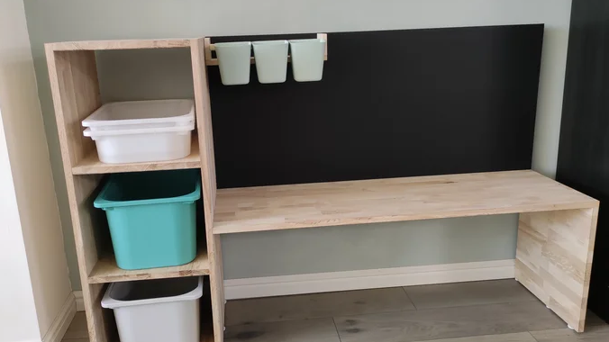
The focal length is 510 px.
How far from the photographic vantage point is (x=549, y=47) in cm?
214

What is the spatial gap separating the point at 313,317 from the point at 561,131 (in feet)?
4.31

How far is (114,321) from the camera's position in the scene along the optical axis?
1.98 m

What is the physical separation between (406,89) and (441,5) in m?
0.35

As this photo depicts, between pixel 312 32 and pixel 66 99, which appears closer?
pixel 66 99

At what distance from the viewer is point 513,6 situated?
81.5 inches

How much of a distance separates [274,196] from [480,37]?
1035mm

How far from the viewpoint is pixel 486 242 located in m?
2.36

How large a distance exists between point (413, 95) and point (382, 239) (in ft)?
2.13

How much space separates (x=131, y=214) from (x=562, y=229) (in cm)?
161

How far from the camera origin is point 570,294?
2.00 m

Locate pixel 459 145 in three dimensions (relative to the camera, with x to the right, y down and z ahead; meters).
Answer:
(0.64, -0.11, 2.16)

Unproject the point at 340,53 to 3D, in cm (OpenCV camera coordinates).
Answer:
(14, -46, 199)

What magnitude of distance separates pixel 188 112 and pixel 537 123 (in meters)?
1.47

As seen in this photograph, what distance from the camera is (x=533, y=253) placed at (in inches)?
88.1

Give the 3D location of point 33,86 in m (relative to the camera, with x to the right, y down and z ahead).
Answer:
(-1.01, -0.31, 1.89)

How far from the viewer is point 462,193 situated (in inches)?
76.3

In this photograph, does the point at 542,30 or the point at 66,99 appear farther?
the point at 542,30

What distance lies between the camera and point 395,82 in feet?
6.73

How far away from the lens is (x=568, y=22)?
2.12 metres

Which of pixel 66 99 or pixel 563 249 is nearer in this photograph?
pixel 66 99
